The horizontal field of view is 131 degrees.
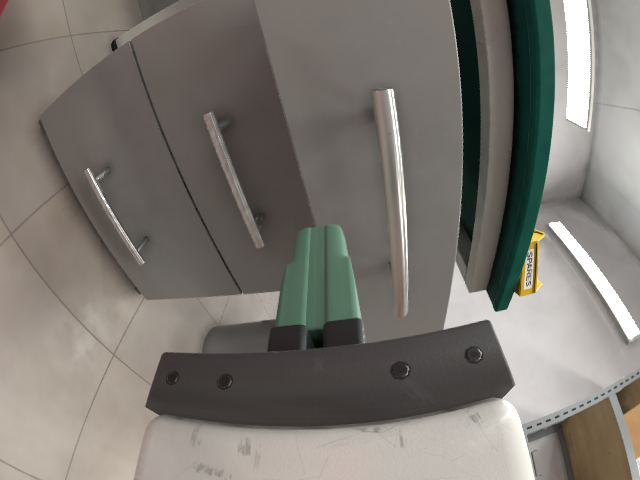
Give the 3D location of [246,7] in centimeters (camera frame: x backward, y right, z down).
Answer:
(-20.2, -7.3, -23.0)

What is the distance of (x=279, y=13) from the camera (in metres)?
0.123

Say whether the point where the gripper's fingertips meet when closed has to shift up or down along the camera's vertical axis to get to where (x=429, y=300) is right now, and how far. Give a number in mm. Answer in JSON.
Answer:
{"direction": "down", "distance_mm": 53}

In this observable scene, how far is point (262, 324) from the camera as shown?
2.429 ft

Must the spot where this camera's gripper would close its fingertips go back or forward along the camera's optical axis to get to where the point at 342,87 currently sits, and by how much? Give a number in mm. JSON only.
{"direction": "forward", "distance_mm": 20}

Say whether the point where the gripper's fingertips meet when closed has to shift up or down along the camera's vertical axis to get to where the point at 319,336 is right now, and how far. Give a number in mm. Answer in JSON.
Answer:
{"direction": "down", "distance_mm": 21}

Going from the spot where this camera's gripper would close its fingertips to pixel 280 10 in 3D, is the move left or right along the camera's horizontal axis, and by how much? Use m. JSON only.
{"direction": "left", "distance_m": 0.026}

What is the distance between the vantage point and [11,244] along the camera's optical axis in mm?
235

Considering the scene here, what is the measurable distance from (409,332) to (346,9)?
0.310m

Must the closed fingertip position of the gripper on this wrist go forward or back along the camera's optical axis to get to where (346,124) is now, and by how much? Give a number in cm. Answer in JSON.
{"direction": "forward", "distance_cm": 3.5}

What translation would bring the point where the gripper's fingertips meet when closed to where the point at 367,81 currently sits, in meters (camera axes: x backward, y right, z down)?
(-0.017, 0.026, -0.104)

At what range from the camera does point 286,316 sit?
0.084 meters

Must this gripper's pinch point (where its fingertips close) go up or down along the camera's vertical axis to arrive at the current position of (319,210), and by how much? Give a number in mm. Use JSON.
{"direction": "up", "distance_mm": 30}

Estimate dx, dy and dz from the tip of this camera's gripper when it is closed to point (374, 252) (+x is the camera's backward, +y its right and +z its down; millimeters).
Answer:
(-97, 42, 2)

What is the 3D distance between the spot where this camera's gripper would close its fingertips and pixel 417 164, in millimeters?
100

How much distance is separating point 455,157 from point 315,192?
0.339 ft

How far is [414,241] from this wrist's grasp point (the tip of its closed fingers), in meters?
0.115

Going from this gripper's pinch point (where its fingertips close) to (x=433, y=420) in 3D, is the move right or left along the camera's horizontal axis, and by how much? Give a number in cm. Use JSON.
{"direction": "right", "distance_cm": 2.0}

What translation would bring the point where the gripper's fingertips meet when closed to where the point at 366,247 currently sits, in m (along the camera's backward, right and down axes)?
(-0.094, 0.035, -0.002)

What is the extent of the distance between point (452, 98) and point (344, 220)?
118 millimetres
